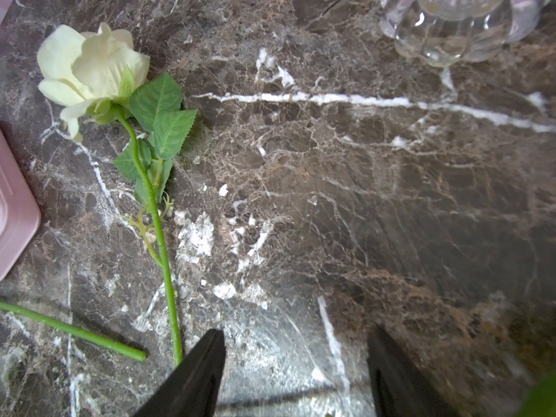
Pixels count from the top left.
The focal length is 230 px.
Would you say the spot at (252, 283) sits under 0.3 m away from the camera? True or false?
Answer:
True.
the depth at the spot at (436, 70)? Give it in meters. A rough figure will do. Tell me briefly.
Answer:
Roughly 0.14 m from the viewpoint.
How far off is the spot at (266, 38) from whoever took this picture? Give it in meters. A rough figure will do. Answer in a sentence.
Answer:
I'd estimate 0.19 m.
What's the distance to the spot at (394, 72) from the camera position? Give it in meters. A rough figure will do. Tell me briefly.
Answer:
About 0.15 m.
